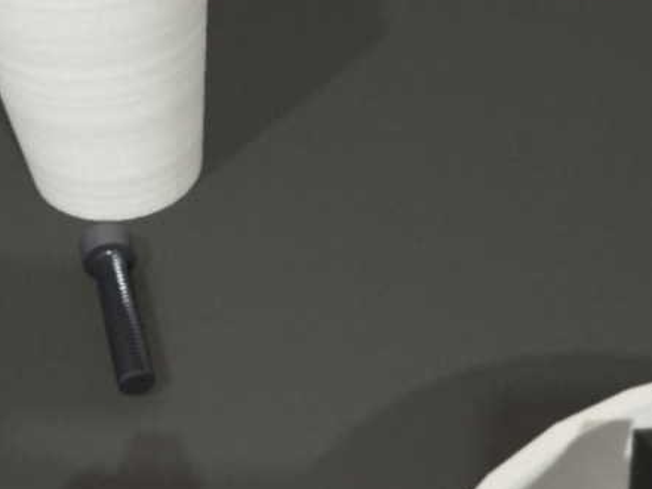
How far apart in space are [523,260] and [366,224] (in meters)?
0.040

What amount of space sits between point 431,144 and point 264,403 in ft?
0.327

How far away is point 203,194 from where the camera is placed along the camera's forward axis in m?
0.225

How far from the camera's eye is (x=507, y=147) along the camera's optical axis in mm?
245

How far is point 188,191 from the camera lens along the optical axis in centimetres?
22.6

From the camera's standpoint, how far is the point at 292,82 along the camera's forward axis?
0.864ft

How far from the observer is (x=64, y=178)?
207 mm

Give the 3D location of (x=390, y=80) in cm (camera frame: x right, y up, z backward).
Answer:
(2.0, 5.1, -26.6)

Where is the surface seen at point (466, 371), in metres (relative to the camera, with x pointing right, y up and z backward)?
(0.031, -0.028, -0.188)

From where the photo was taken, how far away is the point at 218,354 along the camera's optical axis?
188mm

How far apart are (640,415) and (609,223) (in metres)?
0.104

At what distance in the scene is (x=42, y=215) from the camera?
0.217 metres

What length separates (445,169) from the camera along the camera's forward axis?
23.7 centimetres
